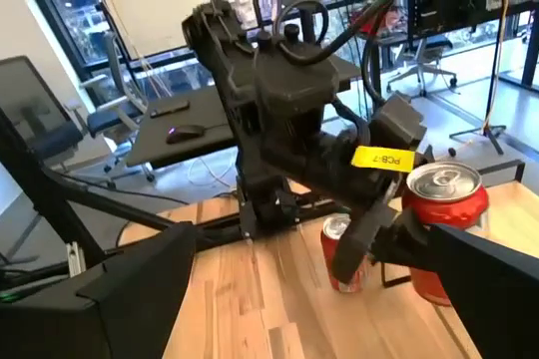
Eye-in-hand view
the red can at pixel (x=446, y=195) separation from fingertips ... 7.5 inches.
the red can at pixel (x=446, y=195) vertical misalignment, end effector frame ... Down 1.9 inches.
